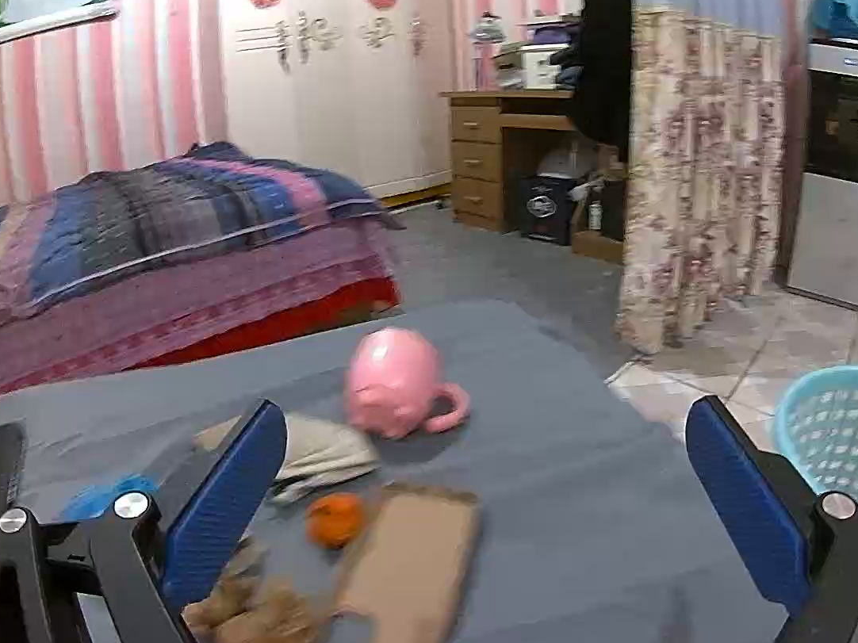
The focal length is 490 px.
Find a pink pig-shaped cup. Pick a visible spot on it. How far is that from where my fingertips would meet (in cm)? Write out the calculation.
Where the fingertips would meet: pixel (481, 394), depth ≈ 13.1 cm
Pink pig-shaped cup: pixel (392, 379), depth ≈ 38.1 cm
Ahead = object depth − fingertip depth = 38.1 − 13.1 = 25.0 cm
Right of the fingertips ≈ -7.1 cm
Down from the fingertips ≈ 5.5 cm
Straight-line distance = √(ahead² + right² + down²) = √(25.0² + (-7.1)² + 5.5²) = 26.6 cm
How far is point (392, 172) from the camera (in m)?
3.060
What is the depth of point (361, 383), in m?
0.379
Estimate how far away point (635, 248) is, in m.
1.245
